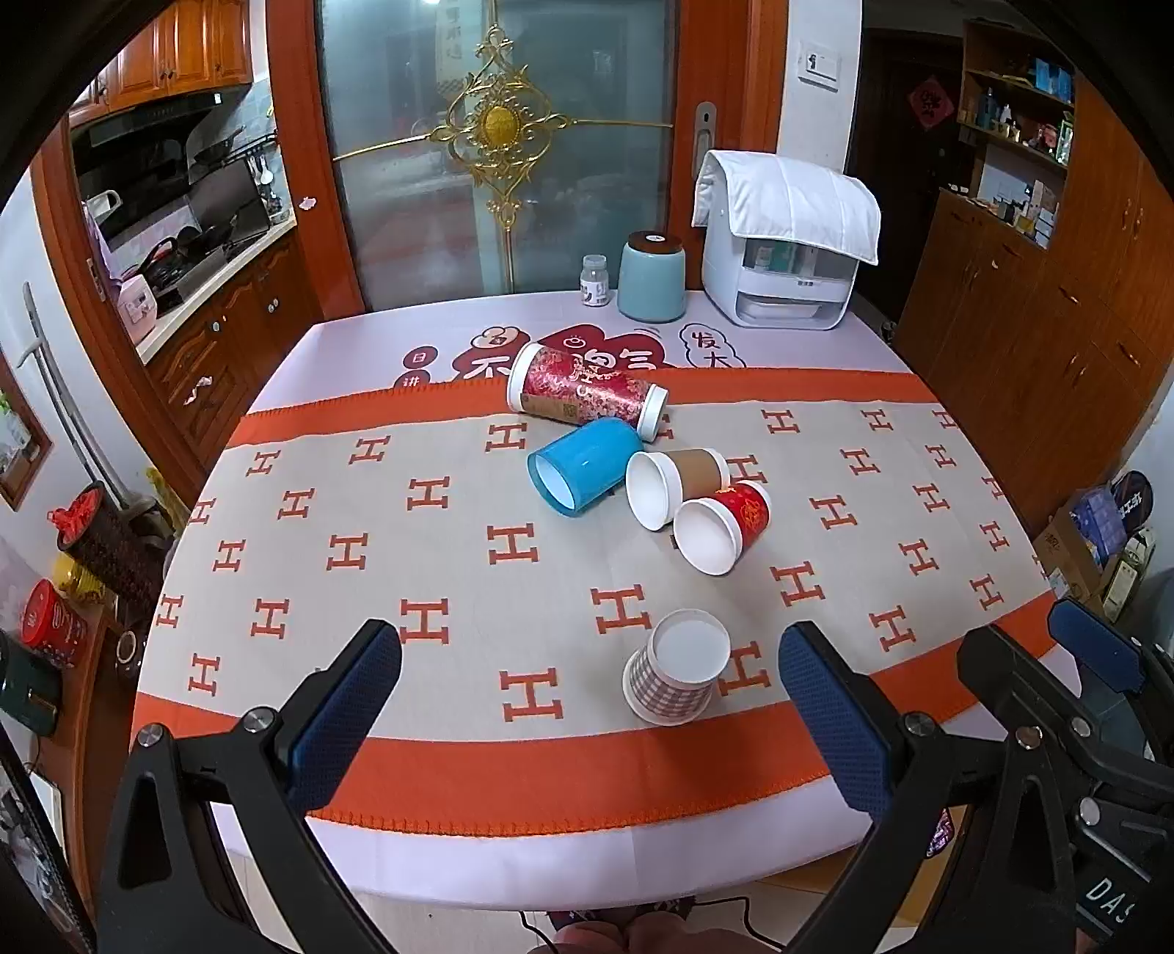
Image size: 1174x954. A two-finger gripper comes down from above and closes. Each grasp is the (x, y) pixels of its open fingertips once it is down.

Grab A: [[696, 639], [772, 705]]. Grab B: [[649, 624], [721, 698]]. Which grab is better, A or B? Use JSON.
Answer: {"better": "B", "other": "finger_hits_object"}

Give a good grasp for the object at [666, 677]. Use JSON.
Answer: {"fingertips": [[632, 642], [723, 692]]}

